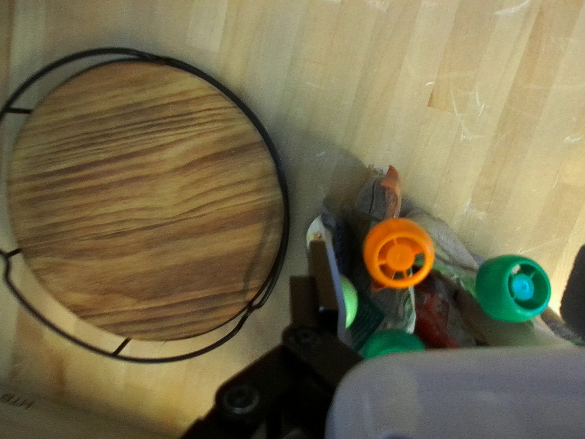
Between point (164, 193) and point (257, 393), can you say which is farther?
point (164, 193)

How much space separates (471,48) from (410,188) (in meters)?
0.11

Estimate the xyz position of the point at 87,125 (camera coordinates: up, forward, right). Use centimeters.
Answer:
(7.3, 32.4, -15.9)

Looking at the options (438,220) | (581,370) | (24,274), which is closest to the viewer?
(581,370)

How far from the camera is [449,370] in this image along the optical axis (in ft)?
0.26

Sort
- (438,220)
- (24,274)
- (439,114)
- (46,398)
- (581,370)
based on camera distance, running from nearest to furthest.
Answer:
(581,370), (438,220), (439,114), (24,274), (46,398)

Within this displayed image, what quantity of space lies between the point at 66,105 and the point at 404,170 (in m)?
0.27

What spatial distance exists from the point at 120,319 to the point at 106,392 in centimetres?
9.8

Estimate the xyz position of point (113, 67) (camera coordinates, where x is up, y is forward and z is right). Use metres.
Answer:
(0.113, 0.315, -0.133)

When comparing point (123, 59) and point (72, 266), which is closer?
point (123, 59)

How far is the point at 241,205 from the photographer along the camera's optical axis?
334mm

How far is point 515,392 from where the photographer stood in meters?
0.07

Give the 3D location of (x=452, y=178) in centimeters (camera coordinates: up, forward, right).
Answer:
(3.3, 34.8, 12.8)

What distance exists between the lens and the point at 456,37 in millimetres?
326

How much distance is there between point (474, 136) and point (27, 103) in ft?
1.19

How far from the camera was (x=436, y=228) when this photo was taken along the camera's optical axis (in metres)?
0.30

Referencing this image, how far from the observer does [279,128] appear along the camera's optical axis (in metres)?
0.34

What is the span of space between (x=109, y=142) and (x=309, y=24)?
0.18m

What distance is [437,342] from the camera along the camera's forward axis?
0.28 metres

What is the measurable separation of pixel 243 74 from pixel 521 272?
0.24 meters

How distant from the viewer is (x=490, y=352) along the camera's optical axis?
0.272ft

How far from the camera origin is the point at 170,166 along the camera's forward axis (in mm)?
329

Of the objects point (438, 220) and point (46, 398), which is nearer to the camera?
point (438, 220)
